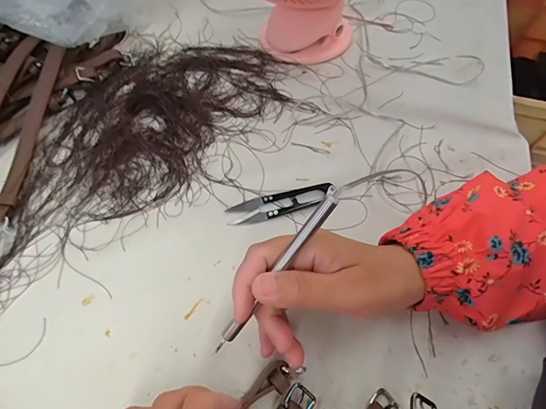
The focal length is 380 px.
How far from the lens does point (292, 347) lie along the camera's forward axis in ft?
0.82

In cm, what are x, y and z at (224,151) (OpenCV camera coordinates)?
(-4.9, -5.4, 38.3)

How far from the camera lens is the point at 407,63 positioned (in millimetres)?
454

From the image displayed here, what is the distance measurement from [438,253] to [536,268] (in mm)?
72

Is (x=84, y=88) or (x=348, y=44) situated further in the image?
(x=348, y=44)

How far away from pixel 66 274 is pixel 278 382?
19.5 cm

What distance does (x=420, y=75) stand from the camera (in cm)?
43.9

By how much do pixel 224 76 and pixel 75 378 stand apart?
1.047 feet

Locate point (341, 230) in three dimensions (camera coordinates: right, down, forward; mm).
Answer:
(64, 24, 352)

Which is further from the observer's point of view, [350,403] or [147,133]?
[147,133]

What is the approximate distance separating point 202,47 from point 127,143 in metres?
0.16

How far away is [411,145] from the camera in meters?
0.40

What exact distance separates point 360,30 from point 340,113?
0.14 m

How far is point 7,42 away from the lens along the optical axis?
39.5 centimetres

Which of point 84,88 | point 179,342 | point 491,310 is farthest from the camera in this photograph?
point 84,88

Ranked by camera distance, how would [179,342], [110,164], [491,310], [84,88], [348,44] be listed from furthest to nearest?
[348,44], [84,88], [110,164], [179,342], [491,310]

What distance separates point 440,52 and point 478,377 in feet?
1.18

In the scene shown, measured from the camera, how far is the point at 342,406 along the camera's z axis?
275mm

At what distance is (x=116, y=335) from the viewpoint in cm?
29.3

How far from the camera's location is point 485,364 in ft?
0.95

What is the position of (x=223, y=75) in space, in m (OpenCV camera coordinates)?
(-0.055, -0.144, 0.421)

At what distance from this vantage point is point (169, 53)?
0.43 m

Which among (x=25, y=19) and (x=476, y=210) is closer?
(x=476, y=210)
